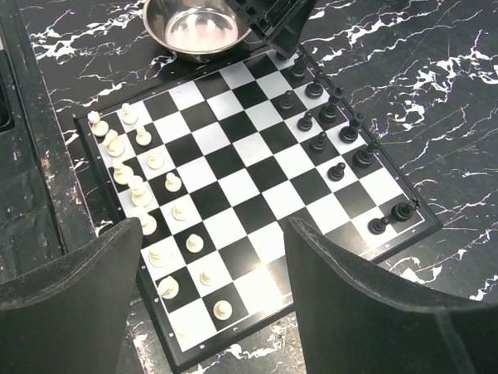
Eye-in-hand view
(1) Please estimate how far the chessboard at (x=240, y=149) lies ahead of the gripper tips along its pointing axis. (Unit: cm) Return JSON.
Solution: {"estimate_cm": 18.6}
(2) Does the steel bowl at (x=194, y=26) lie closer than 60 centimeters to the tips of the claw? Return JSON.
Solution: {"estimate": true}
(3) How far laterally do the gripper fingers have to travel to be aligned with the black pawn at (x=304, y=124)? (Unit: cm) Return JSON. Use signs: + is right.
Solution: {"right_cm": 9.5}
